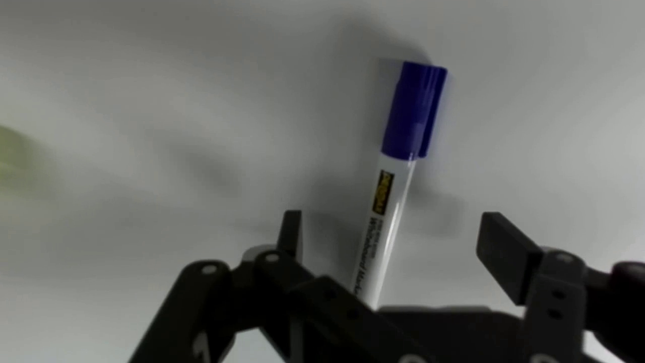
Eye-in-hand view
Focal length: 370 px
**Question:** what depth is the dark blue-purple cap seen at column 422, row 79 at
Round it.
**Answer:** 6 inches

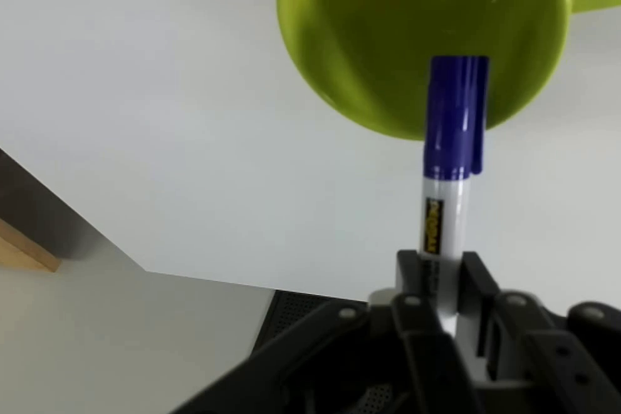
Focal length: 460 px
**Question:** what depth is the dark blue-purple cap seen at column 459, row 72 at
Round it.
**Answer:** 5 inches

